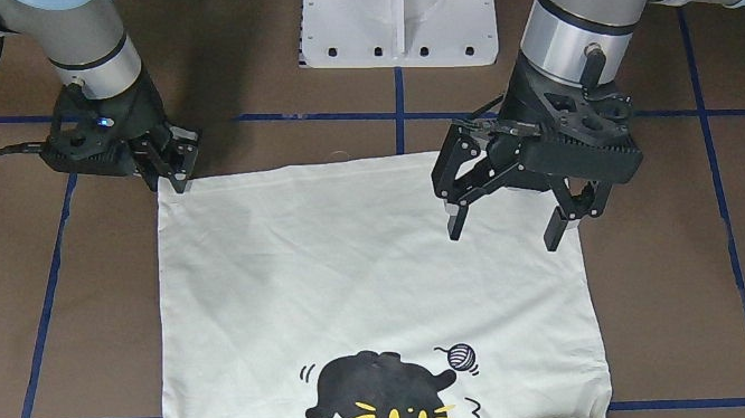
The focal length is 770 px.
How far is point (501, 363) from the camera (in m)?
0.86
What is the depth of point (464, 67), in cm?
103.1
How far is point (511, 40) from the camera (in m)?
1.06
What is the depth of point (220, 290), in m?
0.88
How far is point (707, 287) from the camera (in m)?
0.92
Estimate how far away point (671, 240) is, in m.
0.94
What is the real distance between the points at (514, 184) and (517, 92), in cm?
8.6
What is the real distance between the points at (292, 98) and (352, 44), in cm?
11.2
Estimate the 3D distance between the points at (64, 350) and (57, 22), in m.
0.36
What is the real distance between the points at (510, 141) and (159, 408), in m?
0.48
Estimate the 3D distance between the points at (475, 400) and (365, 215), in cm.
26.5
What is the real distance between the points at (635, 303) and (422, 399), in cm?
27.6
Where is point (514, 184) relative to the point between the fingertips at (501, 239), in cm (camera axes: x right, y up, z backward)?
0.7, 4.0, 5.5
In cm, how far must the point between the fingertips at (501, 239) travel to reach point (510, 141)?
10.9
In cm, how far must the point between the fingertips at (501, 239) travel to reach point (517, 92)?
15.5
